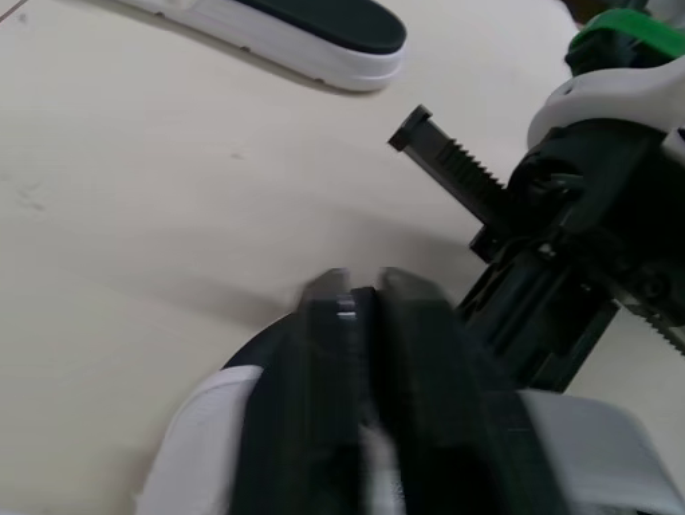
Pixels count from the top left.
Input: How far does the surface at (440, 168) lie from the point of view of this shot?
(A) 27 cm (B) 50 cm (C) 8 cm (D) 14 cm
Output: D
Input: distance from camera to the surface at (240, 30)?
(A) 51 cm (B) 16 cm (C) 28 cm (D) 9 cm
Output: C
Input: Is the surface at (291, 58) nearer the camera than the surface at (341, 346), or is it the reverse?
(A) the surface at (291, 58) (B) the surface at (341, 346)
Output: B
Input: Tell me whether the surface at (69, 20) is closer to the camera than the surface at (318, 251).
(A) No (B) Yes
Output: A
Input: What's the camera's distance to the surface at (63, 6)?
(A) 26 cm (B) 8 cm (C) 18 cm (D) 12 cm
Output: A
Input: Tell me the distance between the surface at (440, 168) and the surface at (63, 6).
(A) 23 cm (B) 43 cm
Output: A
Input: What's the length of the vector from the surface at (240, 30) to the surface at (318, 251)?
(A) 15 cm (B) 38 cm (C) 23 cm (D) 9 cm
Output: A
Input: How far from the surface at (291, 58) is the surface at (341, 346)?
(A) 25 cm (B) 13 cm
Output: A
